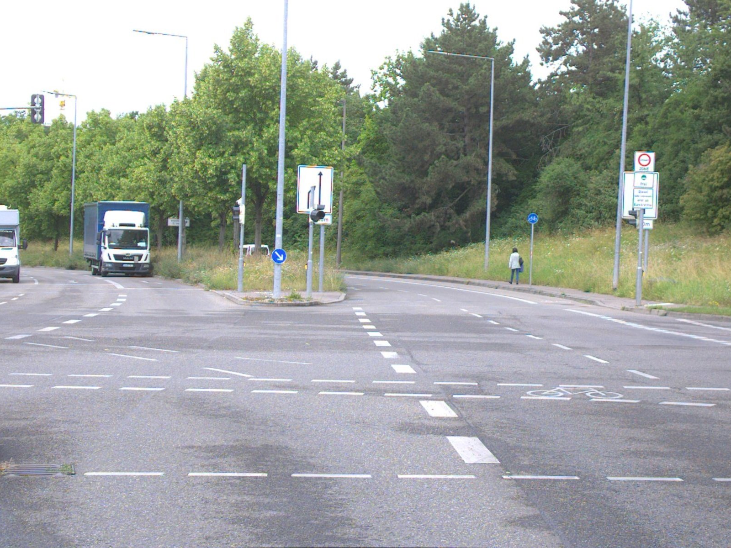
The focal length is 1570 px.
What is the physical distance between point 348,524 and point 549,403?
7.32 m

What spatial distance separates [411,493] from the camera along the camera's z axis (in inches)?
380

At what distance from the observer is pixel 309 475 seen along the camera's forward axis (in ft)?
33.9

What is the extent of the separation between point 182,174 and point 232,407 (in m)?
62.7

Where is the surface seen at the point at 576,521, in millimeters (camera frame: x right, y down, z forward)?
(1191, 1387, 8845)

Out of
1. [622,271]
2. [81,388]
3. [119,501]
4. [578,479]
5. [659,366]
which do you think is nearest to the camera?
[119,501]

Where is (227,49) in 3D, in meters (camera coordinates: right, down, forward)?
(-5.52, -8.93, 62.48)

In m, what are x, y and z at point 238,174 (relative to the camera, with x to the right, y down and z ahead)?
(-4.99, -3.88, 61.31)

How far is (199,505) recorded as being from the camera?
362 inches

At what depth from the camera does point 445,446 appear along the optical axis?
12.0 meters

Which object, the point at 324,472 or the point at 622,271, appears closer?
the point at 324,472

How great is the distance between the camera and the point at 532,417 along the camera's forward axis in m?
14.2

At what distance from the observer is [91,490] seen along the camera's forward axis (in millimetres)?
9814

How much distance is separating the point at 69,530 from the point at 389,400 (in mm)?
7614

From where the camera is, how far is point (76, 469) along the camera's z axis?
10.5 metres

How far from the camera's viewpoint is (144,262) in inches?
3020

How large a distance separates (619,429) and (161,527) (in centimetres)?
578

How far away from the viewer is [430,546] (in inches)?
316

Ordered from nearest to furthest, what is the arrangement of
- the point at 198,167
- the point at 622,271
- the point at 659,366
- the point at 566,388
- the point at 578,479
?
the point at 578,479
the point at 566,388
the point at 659,366
the point at 622,271
the point at 198,167

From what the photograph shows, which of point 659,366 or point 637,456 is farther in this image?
point 659,366

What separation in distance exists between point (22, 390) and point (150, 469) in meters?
5.93

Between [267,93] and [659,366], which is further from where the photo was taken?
[267,93]

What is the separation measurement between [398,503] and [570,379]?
9787mm
